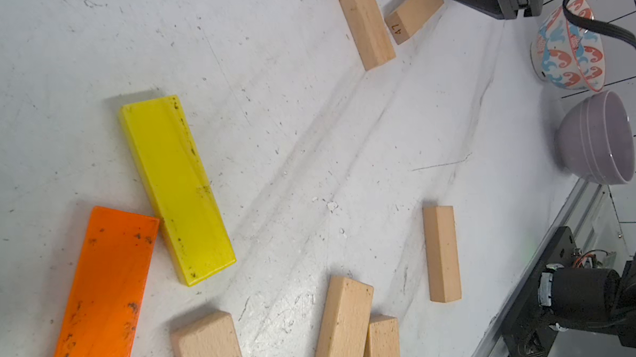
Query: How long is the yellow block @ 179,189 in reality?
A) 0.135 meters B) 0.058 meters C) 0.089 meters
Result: C
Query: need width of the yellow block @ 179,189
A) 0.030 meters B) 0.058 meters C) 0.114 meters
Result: A
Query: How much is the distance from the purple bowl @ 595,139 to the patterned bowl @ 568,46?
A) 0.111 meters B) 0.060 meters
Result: A
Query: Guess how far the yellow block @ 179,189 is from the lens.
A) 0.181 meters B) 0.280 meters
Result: A
